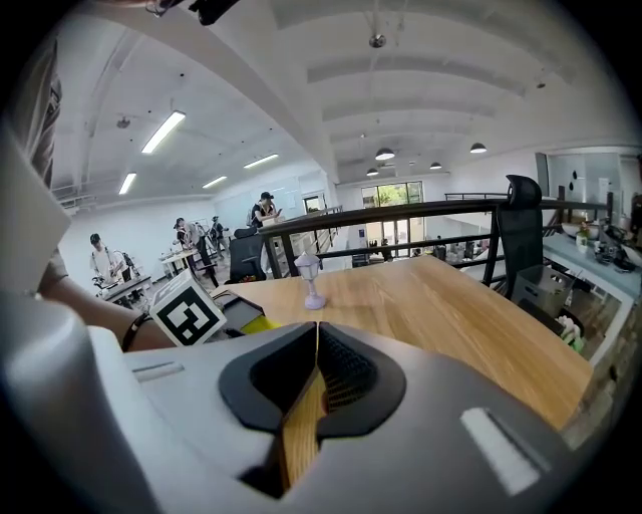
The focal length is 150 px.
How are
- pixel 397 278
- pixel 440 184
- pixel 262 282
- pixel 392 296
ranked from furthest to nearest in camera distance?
pixel 440 184
pixel 262 282
pixel 397 278
pixel 392 296

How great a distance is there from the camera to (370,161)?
634.6 cm

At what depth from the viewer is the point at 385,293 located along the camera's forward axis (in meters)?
0.484

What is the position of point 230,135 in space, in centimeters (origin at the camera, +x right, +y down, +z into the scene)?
(-264.8, -346.0, 343.4)

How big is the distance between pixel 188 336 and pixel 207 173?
25.512ft

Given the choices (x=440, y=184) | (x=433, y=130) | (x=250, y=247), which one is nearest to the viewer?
(x=250, y=247)

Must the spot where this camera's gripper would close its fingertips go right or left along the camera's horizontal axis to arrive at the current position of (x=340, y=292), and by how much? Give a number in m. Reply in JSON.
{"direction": "right", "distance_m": 0.086}

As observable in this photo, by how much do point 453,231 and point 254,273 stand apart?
931.6 centimetres

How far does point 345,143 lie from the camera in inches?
205.75

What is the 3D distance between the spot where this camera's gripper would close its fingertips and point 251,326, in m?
0.363

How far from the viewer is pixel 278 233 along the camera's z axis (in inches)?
37.73

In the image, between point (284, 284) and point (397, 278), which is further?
point (284, 284)

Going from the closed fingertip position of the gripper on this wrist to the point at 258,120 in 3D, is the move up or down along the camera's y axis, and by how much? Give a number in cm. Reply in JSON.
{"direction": "up", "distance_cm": 363.4}

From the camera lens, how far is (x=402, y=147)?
5590mm

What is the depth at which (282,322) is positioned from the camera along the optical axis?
0.439 meters

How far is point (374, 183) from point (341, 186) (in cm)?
167.9

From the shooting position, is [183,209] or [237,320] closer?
[237,320]

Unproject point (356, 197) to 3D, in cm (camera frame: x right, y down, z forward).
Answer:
(190.1, -277.4, 735.9)

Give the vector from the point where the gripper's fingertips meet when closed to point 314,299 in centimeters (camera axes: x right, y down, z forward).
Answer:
(-1.0, 10.9, 38.6)

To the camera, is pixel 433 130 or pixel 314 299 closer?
pixel 314 299

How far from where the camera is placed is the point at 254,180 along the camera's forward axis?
563.0 cm

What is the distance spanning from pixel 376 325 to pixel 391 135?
21.884 ft

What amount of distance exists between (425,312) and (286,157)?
6168mm

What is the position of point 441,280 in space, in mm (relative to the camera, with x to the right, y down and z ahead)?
(455, 108, 466)

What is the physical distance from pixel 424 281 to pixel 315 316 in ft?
1.374

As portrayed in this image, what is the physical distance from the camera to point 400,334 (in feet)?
1.022

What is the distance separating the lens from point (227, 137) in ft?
11.423
